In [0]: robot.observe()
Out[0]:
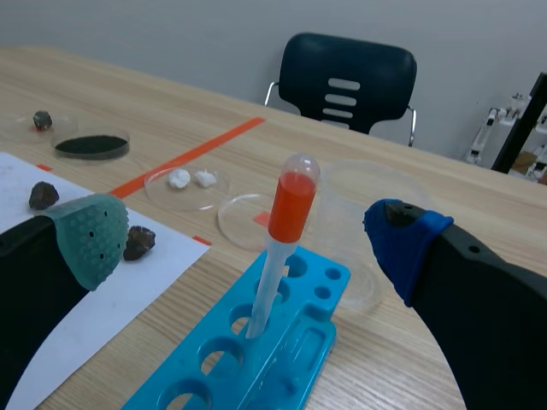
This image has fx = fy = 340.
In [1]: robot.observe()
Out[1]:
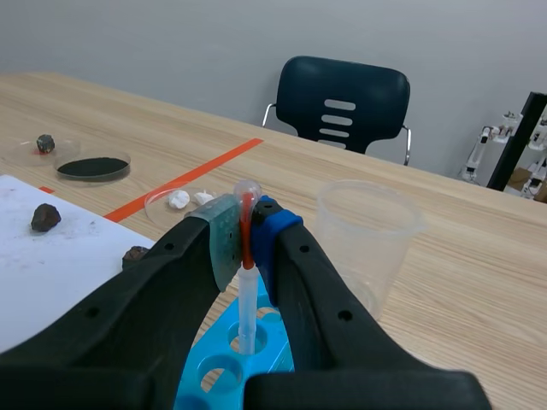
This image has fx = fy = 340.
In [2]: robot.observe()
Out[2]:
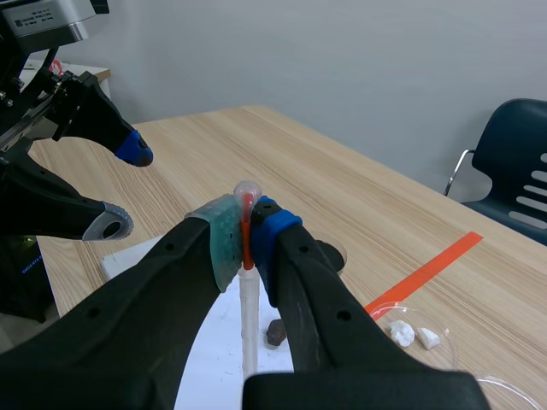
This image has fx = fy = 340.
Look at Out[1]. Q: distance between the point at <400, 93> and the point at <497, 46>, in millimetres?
Estimated: 614mm.

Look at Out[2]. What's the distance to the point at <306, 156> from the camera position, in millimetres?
Somewhere near 689mm.

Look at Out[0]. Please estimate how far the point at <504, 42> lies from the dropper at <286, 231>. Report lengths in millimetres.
roughly 1696mm

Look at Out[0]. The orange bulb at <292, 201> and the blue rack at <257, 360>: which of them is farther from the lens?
the blue rack

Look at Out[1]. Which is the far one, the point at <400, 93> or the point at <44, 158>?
That's the point at <400, 93>.

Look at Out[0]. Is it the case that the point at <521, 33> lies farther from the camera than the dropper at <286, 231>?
Yes

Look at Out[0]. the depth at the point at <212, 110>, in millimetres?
Depth: 586mm.

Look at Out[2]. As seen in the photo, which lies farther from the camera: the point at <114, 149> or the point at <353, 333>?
The point at <114, 149>, by depth.

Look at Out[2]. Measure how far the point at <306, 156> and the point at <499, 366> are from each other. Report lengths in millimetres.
The distance is about 472mm.

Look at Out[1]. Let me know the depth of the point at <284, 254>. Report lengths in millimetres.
91mm.

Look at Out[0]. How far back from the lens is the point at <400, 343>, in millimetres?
Roughly 240mm from the viewpoint.

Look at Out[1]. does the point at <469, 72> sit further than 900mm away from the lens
Yes

